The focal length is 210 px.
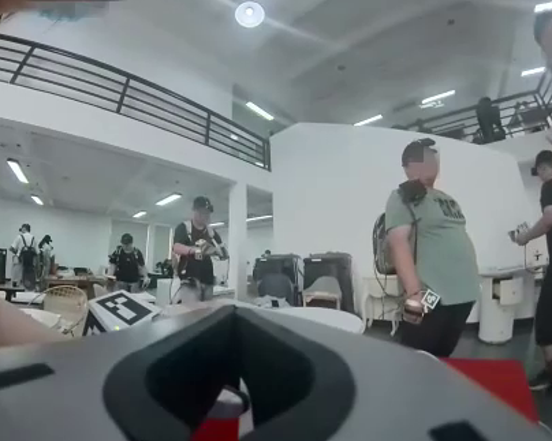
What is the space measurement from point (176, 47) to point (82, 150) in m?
2.500

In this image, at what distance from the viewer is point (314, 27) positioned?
3121 mm

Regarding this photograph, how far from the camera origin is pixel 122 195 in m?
3.623

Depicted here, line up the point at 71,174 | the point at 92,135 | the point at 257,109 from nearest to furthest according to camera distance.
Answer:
the point at 92,135 → the point at 71,174 → the point at 257,109

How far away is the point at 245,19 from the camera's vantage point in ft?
8.366

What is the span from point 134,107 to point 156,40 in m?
1.575

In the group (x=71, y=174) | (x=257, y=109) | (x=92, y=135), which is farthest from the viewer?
(x=257, y=109)

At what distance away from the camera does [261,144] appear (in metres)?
4.073

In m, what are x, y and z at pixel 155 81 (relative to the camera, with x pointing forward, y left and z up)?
(2.452, 1.819, 2.163)

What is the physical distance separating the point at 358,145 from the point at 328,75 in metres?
2.648

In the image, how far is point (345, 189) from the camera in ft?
9.938

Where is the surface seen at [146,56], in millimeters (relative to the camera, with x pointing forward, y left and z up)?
(2335, 1996, 2636)

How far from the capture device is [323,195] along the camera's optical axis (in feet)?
10.594

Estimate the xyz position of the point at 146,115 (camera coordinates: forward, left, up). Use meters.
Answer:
(2.361, 1.800, 1.495)

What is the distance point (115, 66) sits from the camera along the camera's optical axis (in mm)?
1964

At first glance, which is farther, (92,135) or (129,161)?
(129,161)

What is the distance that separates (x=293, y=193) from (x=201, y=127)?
1918mm

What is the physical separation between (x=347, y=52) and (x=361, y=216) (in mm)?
3793

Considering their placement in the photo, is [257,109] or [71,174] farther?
[257,109]

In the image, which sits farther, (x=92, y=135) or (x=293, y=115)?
(x=293, y=115)

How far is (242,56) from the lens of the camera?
3.440 m

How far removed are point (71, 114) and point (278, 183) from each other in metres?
3.308

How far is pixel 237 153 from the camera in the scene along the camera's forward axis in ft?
11.739
